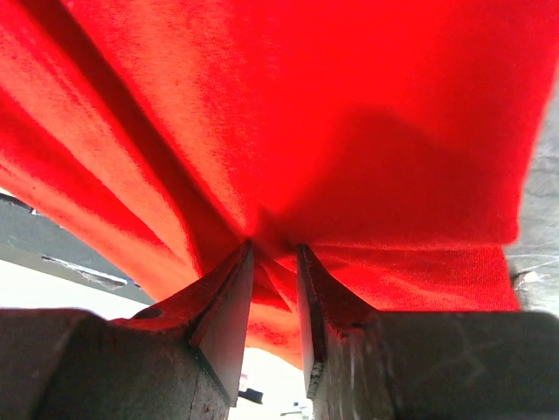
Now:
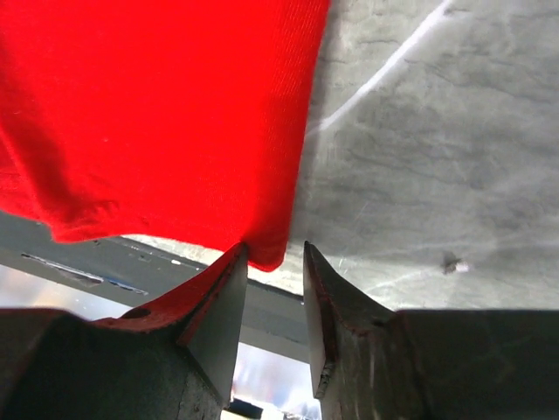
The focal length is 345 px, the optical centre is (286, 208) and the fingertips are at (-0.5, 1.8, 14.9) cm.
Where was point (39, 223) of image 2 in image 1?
[62, 226]
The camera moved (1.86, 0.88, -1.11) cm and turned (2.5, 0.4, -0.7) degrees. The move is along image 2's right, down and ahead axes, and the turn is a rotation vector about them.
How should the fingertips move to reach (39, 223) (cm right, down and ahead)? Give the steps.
In image 1: (62, 226)
Lens distortion: small
Corrected for the turn = (62, 226) rotated by (-2.5, -0.4, 0.7) degrees = (58, 238)
Shift in x = 58 - 39 = 19 px
Pixels from centre = 58 - 286 = -228 px
Depth = (focal length * move right - pixels from centre * move ahead) / shift = (345 * 1.86 - (-228) * (-1.11)) / 19 = (641.7 - 253.08) / 19 = 388.62 / 19 = 20.5 cm
Right of the camera ~ -14.9 cm
Down from the camera ~ 0.9 cm
From the fingertips = (right, down, depth) - fingertips = (-14.9, 0.9, 20.5) - (-0.5, 1.8, 14.9) = (-14.4, -0.9, 5.6) cm
Would closing now pinch that exact spot? no
